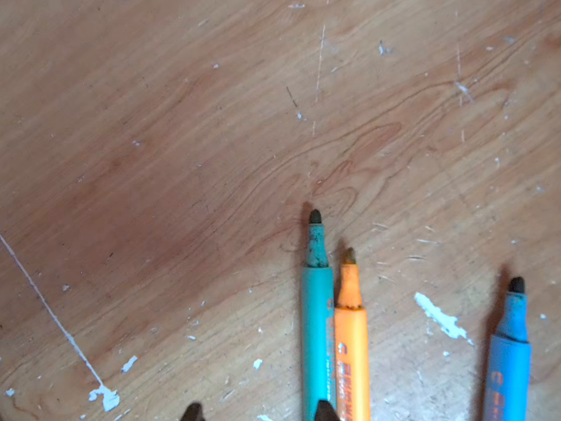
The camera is 177 millimetres above the work surface.
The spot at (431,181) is 0 millimetres above the work surface.
